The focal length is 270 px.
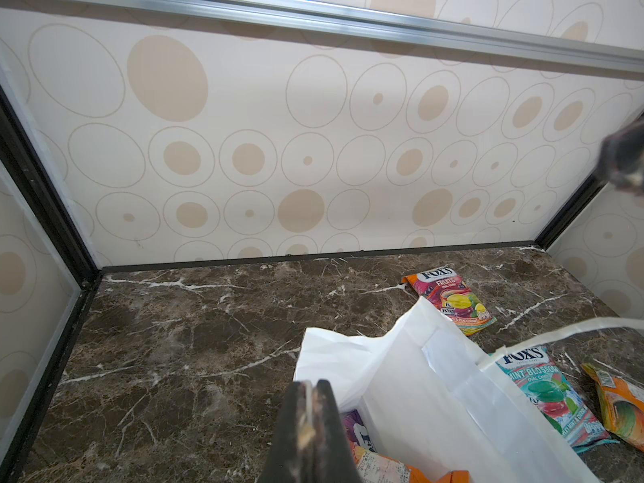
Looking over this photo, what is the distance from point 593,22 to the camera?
19.21 inches

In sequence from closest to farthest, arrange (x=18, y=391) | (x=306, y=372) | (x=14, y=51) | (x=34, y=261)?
(x=306, y=372), (x=14, y=51), (x=18, y=391), (x=34, y=261)

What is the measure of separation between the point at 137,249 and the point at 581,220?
3.699 feet

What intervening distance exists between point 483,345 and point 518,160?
410mm

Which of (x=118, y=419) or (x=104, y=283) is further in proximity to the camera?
(x=104, y=283)

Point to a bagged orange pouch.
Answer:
(384,470)

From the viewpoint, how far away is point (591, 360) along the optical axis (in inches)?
21.83

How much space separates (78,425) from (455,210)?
2.678 feet

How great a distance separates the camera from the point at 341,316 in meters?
0.529

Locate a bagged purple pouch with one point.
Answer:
(356,431)

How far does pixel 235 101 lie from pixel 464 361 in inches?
17.09

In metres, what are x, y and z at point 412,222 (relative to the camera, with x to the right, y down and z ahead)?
(0.229, -0.045, 0.703)

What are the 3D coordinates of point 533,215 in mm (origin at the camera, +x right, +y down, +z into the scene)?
(594, -70, 797)

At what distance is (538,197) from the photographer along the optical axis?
0.754m

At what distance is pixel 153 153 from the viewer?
1.422 ft

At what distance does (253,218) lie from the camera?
0.568 m

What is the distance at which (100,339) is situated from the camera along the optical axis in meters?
0.417

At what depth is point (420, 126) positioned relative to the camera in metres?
0.536

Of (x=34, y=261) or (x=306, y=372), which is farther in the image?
(x=34, y=261)
